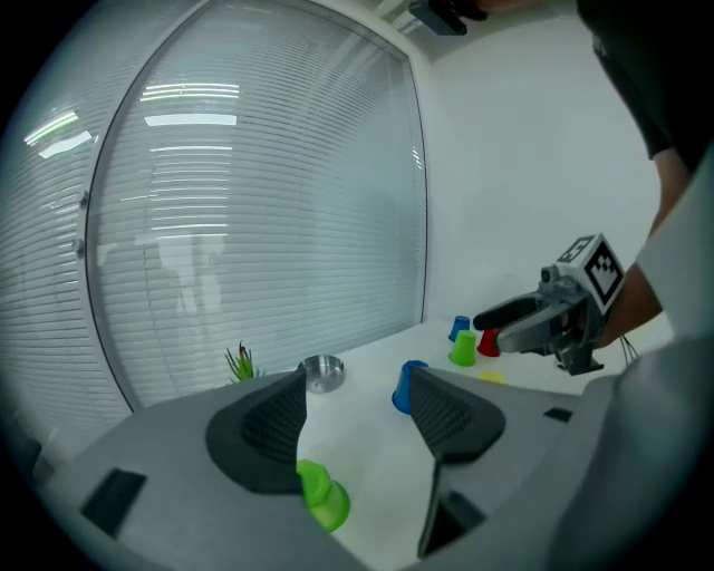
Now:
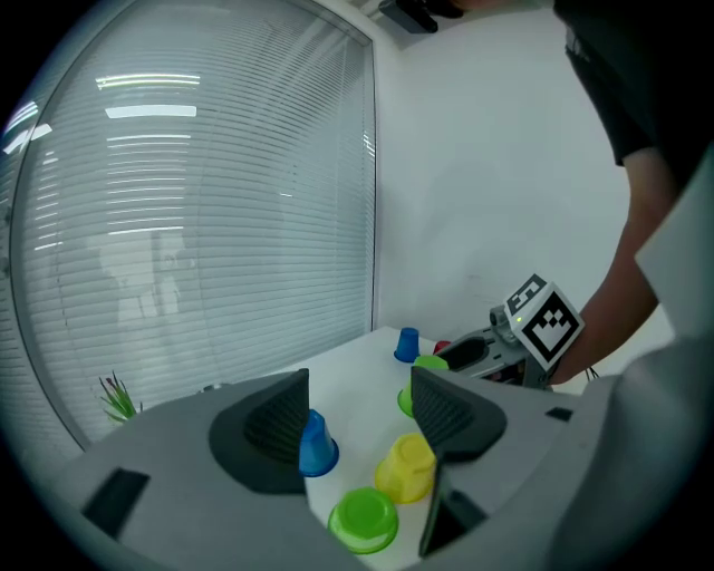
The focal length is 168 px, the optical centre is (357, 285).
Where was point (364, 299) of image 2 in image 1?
[415, 294]
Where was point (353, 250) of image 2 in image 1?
[409, 251]
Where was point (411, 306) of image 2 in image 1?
[457, 300]
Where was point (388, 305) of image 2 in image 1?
[437, 299]
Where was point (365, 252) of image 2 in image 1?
[417, 253]
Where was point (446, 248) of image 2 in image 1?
[489, 250]
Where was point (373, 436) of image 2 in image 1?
hidden
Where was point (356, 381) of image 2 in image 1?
[423, 355]
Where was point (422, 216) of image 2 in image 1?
[467, 223]
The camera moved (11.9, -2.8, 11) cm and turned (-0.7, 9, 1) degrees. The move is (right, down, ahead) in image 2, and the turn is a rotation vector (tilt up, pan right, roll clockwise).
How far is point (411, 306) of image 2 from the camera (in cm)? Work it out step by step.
Same point in image 1: (457, 300)
Lens distortion: too large to triangulate
Estimated depth ≈ 58.6 cm
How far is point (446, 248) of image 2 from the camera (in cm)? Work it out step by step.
Same point in image 1: (489, 250)
Lens distortion: too large to triangulate
Estimated depth ≈ 48.8 cm
